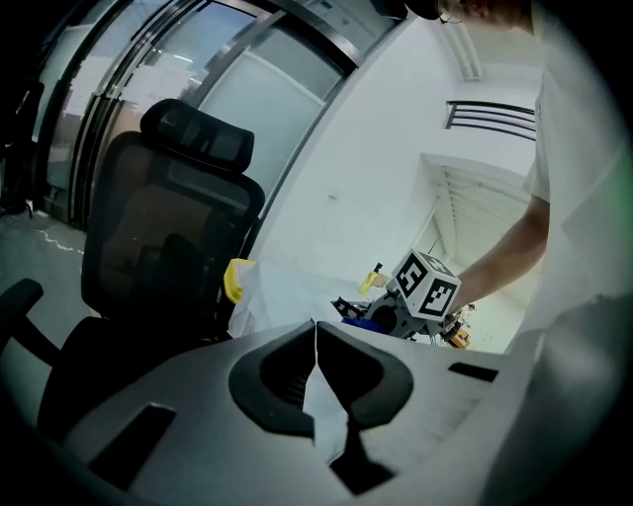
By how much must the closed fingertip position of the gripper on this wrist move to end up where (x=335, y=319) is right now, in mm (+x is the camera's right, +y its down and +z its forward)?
(43, 108, 215)

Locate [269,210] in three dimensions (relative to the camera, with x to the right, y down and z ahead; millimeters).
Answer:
(-379, -336, 1226)

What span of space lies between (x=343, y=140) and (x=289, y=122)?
0.518 meters

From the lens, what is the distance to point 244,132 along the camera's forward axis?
364mm

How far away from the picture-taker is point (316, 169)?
104.3 centimetres

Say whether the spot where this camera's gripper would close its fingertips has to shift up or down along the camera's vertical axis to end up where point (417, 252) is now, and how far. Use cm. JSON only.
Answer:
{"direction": "up", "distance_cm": 5.0}

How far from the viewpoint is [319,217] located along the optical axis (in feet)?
4.125

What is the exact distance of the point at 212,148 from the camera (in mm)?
331

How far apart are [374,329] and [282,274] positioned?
419mm

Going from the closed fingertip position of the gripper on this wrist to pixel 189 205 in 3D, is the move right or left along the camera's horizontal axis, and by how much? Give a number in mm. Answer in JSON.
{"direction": "left", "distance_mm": 349}

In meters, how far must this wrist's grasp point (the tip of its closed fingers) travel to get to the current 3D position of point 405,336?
0.174

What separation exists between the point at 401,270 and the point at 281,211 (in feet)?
3.246

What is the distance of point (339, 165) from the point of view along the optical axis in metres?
1.109

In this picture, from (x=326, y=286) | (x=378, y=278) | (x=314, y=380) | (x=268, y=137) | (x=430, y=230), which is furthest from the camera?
(x=430, y=230)

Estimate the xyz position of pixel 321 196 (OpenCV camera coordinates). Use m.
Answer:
(0.065, -0.441, 1.172)

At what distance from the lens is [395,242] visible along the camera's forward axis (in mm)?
1995

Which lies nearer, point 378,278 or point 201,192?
point 201,192

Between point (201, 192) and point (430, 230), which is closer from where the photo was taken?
point (201, 192)

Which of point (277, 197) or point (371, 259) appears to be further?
point (371, 259)

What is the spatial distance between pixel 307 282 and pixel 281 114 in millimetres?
1381

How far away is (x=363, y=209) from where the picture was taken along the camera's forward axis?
4.689ft

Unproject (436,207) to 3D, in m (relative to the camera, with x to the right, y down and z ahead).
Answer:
(2.214, -0.781, 2.193)

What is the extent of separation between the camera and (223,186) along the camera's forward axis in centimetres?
37.9

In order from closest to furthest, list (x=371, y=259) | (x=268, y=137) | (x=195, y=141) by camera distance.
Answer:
1. (x=195, y=141)
2. (x=268, y=137)
3. (x=371, y=259)

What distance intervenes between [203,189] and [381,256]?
6.775 ft

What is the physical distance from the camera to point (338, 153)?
1056 mm

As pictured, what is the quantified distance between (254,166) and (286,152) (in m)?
0.307
